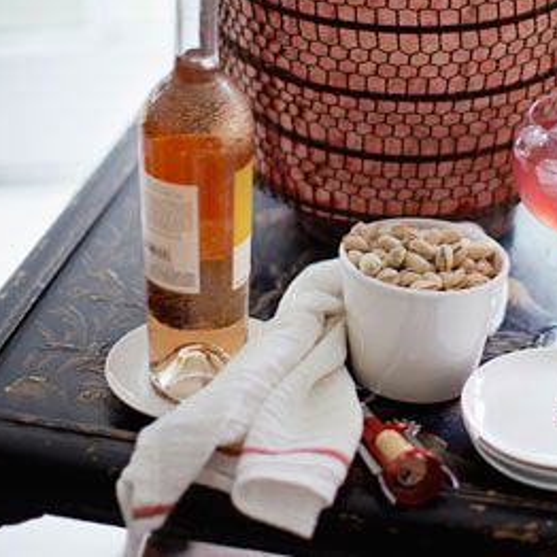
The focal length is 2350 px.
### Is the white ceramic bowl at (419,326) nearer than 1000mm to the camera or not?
No

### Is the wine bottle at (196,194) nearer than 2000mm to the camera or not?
Yes

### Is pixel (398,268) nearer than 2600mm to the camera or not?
Yes

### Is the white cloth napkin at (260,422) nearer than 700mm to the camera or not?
No

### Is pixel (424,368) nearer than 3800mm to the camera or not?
Yes

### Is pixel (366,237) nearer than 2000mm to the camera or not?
Yes

